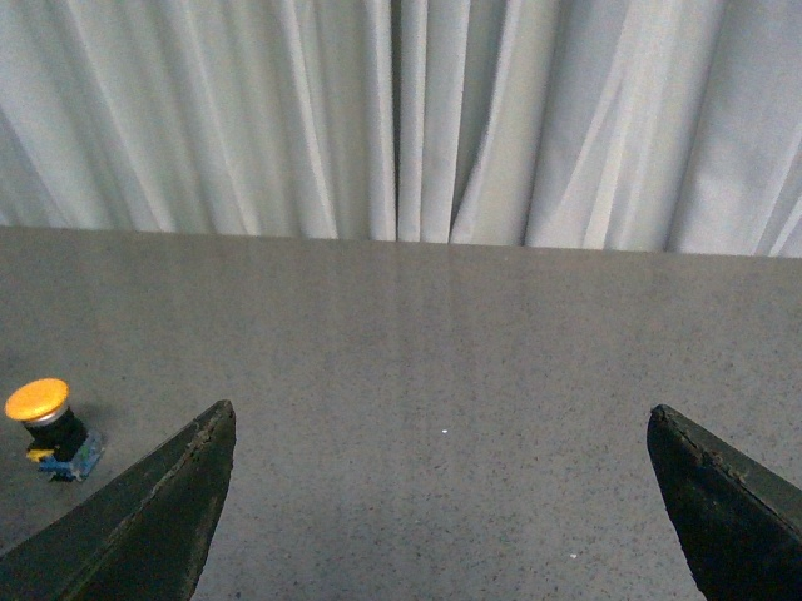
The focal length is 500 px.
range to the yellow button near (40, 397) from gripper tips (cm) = 36.1
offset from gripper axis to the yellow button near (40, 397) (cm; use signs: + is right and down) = [-26.1, 15.9]
